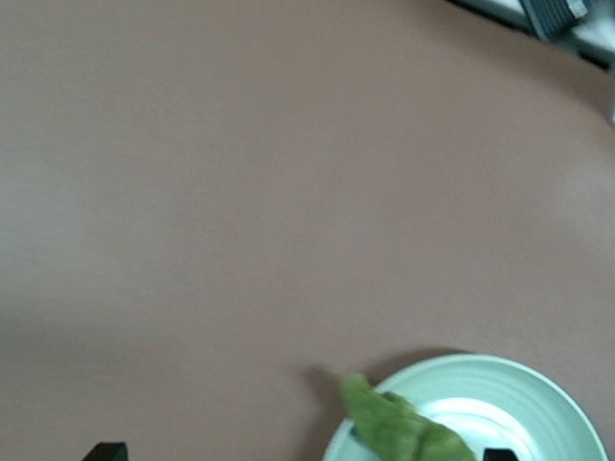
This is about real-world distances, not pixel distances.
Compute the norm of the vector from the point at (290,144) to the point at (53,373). 20.9 cm
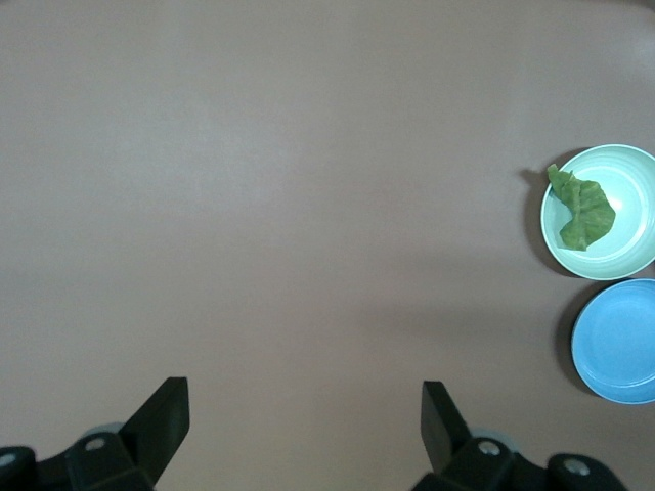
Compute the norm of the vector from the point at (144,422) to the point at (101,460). 2.0 cm
